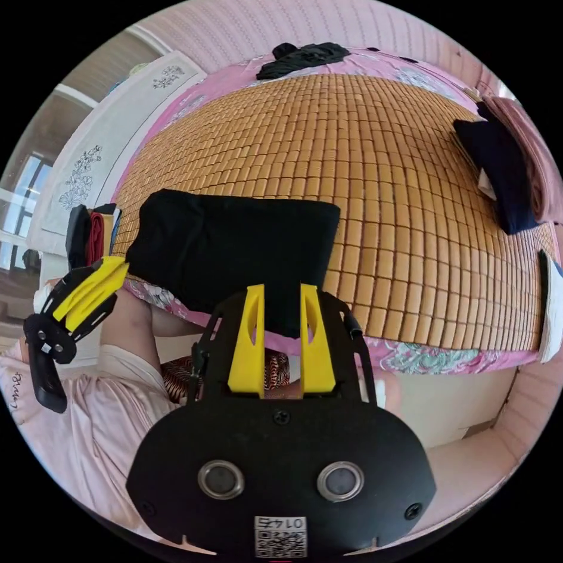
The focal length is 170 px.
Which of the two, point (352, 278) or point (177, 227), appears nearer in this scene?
point (352, 278)

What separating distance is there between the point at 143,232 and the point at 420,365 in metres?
0.697

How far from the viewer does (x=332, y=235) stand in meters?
0.226

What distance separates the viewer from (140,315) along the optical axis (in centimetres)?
42.6

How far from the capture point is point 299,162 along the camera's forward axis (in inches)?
10.57

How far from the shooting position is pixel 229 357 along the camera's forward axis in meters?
0.068

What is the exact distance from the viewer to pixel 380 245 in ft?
0.685

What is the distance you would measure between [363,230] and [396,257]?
2.41 inches

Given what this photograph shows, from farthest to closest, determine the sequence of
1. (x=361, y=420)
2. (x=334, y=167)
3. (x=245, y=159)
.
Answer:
(x=245, y=159)
(x=334, y=167)
(x=361, y=420)

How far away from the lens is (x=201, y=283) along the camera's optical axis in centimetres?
28.6

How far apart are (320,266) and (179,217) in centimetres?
33.6

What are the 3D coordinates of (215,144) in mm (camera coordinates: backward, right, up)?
(-360, -186, 389)

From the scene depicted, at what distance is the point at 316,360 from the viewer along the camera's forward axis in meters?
0.066

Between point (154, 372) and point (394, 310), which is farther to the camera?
point (154, 372)

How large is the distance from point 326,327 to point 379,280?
166 millimetres

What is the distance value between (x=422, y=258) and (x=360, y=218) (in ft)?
0.356

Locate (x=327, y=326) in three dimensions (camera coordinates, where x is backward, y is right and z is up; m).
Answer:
(-0.083, 0.024, -0.023)

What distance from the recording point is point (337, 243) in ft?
0.754

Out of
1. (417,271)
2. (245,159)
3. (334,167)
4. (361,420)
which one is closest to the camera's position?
(361,420)

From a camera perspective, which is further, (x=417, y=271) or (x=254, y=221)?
(x=254, y=221)

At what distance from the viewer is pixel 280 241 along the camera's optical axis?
9.67 inches

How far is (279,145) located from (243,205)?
17.7 centimetres

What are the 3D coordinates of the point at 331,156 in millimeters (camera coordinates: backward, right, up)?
(-252, 92, 231)
